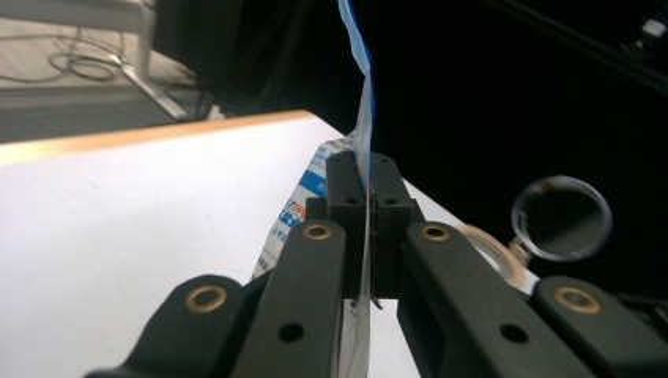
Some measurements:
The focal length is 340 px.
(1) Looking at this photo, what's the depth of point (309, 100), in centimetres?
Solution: 166.0
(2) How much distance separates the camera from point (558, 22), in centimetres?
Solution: 98.5
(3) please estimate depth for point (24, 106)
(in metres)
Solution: 1.304
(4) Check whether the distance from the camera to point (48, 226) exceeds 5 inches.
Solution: yes
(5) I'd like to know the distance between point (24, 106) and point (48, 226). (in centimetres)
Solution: 146.4
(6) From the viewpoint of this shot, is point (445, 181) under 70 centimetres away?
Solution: no
